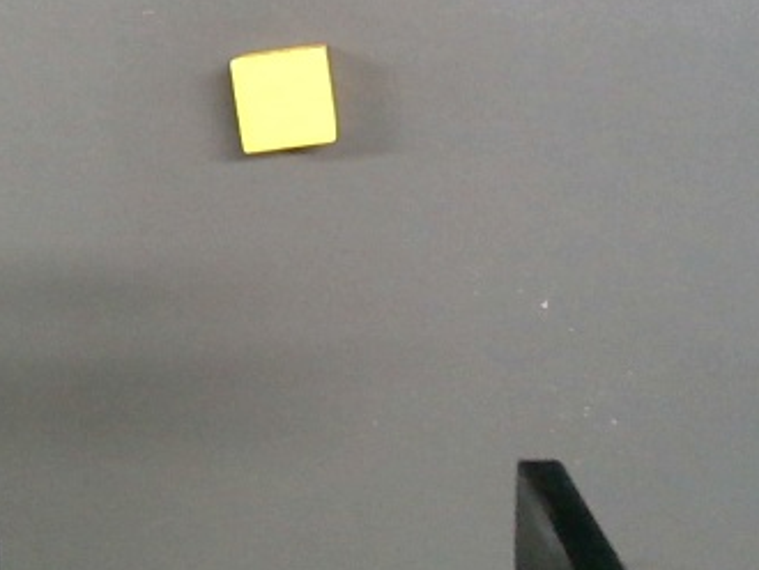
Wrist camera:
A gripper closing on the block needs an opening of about 2 inches.
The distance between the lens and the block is 18 inches.
